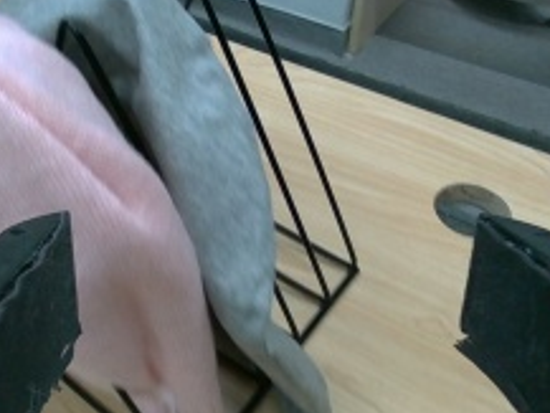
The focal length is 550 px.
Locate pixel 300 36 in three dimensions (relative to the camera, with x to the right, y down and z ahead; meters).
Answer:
(0.069, -0.484, 1.587)

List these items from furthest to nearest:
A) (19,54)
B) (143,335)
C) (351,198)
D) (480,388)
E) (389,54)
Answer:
(389,54), (351,198), (480,388), (143,335), (19,54)

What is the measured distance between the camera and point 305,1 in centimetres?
152.6

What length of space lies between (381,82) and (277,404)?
4.245 feet

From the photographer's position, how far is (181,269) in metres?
0.174

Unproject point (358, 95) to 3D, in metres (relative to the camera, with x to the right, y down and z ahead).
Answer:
(0.068, -0.092, 0.463)

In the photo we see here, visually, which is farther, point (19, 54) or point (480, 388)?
point (480, 388)

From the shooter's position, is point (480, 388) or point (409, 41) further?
point (409, 41)

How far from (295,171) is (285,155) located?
18mm

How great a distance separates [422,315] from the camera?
0.323m

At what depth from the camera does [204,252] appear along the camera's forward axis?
188mm

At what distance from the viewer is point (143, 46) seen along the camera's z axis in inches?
7.01

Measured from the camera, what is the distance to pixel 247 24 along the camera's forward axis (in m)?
1.634

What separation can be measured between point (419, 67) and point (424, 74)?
0.036 meters

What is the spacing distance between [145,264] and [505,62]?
1.574m

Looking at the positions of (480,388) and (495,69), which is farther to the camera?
(495,69)

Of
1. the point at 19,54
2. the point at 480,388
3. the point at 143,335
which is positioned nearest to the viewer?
the point at 19,54

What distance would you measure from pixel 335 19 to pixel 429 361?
134.8cm

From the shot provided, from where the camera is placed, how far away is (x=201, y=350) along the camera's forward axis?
0.636 ft

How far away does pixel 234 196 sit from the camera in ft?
0.622

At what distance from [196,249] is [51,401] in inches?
6.03

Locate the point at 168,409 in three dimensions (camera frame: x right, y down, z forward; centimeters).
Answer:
(-4.0, 7.6, 20.1)

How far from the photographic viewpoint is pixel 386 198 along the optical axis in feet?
1.260
